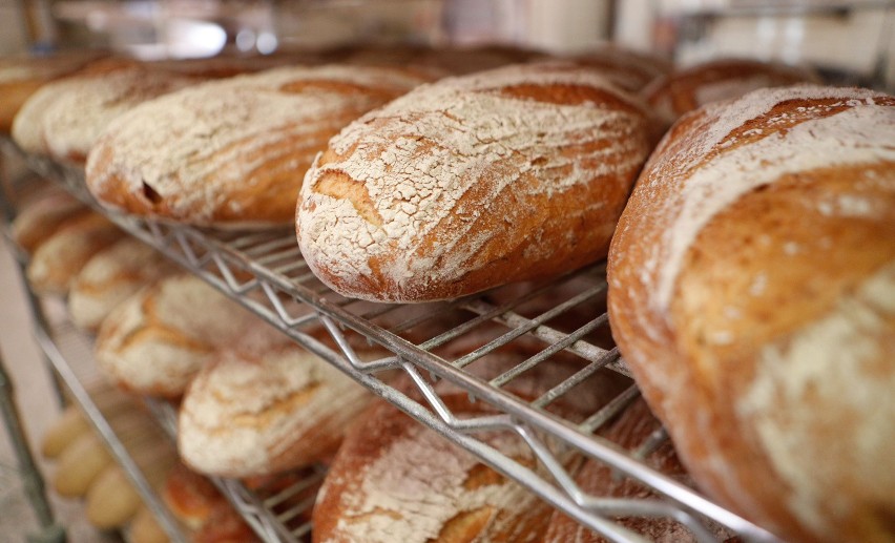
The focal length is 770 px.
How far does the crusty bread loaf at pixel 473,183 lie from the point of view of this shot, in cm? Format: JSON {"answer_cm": 48.9}
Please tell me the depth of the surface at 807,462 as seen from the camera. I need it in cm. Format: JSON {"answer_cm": 32.5}
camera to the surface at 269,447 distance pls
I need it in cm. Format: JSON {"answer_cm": 65.0}
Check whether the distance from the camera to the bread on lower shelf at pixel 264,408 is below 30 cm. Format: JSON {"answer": false}
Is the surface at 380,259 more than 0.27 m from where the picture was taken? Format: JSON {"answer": true}
